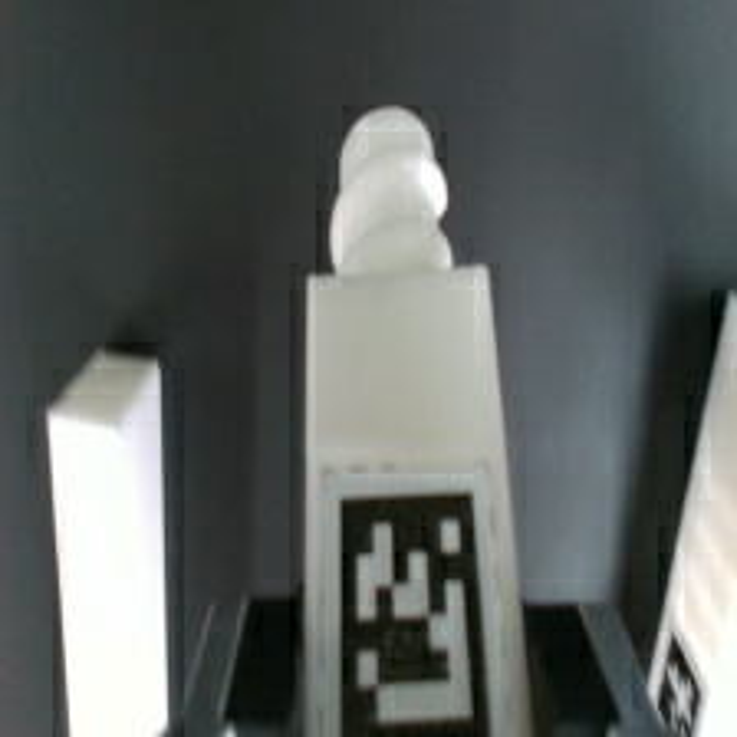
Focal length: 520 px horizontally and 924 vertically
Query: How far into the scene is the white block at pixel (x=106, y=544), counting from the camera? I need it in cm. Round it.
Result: 16 cm.
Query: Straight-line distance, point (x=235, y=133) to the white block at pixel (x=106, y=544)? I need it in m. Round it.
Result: 0.08 m.
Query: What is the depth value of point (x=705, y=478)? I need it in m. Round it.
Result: 0.18 m.
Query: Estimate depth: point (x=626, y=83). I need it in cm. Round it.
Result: 16 cm.
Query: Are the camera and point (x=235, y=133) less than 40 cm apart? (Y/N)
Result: Y.
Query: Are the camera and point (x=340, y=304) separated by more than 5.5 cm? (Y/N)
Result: Y.
